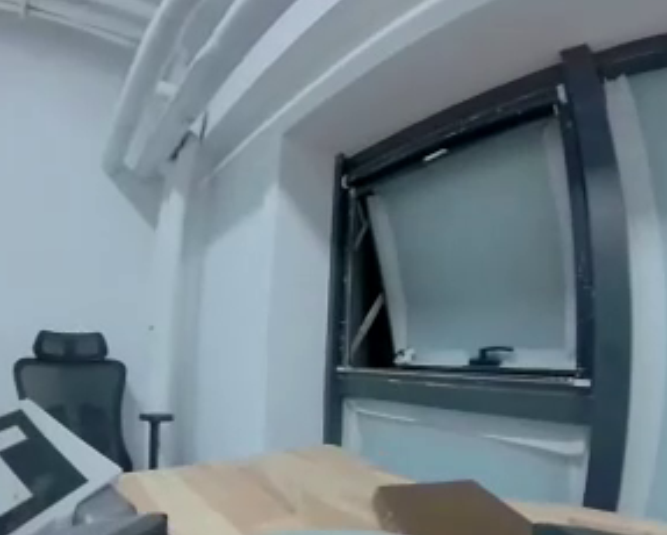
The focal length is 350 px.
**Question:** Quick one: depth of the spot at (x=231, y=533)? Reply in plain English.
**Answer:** The spot at (x=231, y=533) appears at a camera distance of 0.354 meters.

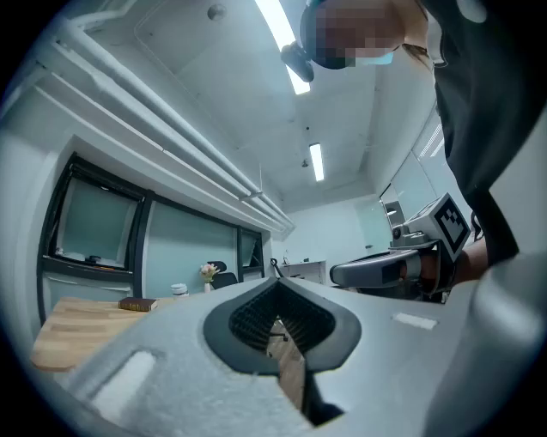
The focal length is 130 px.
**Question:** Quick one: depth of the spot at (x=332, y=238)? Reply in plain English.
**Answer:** The spot at (x=332, y=238) appears at a camera distance of 3.521 meters.

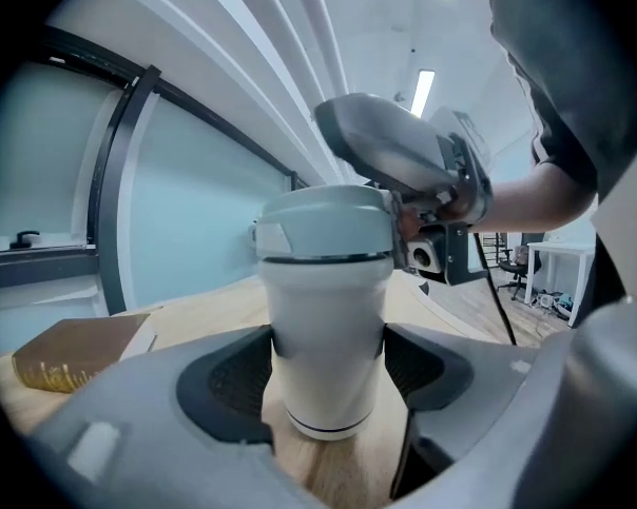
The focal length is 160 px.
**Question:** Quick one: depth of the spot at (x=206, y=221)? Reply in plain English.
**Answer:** The spot at (x=206, y=221) appears at a camera distance of 0.888 meters.

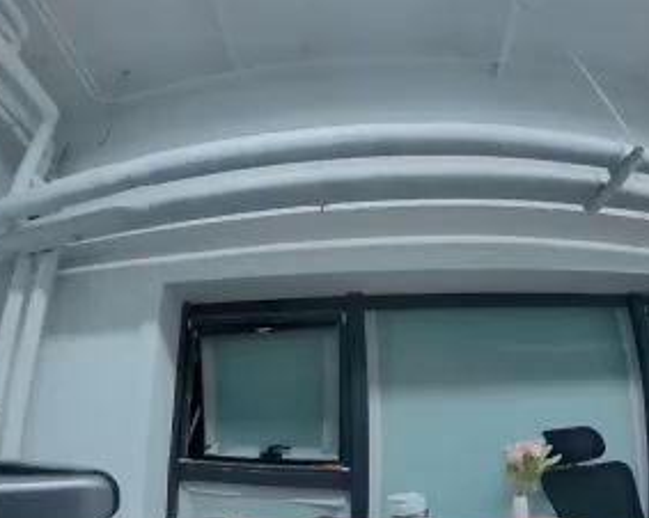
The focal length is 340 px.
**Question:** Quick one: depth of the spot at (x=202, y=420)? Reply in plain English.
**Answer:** The spot at (x=202, y=420) appears at a camera distance of 1.730 meters.

